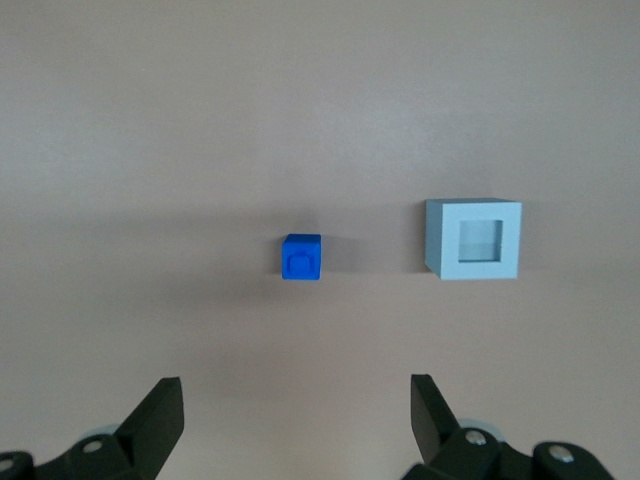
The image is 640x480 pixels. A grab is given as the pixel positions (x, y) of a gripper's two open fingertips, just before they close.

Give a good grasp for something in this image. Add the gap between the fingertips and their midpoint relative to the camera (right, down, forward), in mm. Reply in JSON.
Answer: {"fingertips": [[276, 257], [328, 257]], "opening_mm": 66, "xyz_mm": [-28, 21, 490]}

